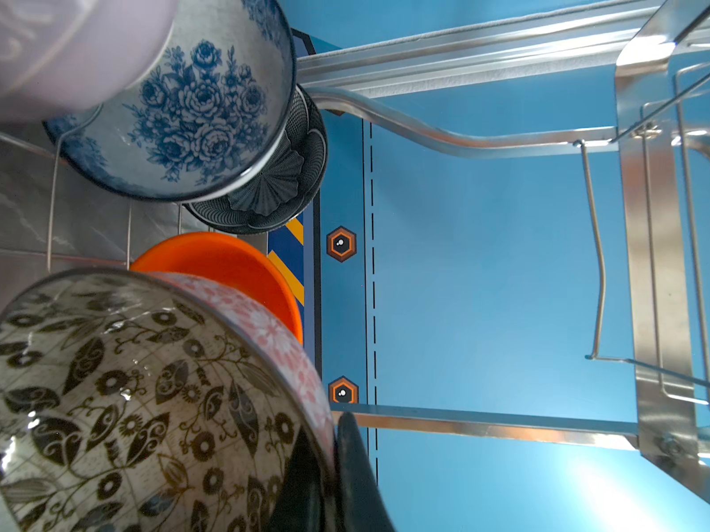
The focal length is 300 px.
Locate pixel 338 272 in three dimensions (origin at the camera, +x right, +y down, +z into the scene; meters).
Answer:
(-0.025, 0.008, 0.425)

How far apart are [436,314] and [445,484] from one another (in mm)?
205

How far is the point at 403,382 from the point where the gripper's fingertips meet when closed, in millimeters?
337

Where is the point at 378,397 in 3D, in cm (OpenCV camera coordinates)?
(3.0, 16.6, 41.6)

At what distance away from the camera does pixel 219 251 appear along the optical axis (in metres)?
0.161

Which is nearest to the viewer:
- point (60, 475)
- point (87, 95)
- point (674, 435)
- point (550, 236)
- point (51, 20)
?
point (51, 20)

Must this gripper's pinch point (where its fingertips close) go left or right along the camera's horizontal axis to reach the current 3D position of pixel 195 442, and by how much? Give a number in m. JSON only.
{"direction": "left", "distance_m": 0.056}

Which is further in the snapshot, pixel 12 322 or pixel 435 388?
pixel 435 388

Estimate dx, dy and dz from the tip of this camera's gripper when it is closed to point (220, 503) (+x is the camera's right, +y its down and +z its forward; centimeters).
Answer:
(-4.2, 3.2, 1.1)

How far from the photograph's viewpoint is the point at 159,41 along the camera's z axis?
0.285ft

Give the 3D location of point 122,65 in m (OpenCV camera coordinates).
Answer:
(-0.066, -0.053, 0.079)

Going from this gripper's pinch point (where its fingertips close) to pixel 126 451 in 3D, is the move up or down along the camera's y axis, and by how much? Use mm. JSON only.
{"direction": "down", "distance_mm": 19}

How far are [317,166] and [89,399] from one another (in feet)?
0.585

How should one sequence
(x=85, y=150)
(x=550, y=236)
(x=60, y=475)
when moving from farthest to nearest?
(x=550, y=236), (x=85, y=150), (x=60, y=475)

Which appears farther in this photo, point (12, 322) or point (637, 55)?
point (637, 55)

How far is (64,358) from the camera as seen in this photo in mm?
98

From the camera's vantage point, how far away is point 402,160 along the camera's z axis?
0.413 m

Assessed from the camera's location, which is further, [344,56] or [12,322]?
[344,56]

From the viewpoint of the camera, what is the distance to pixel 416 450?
40.9 centimetres

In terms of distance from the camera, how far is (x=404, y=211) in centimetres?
41.2

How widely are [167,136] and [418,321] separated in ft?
1.112

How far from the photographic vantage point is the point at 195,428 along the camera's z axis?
0.383ft

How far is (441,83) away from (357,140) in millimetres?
126

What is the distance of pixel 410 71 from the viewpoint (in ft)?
1.268

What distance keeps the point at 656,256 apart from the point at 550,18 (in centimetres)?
29.7

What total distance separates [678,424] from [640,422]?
0.058 feet

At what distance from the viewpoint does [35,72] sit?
0.201 ft
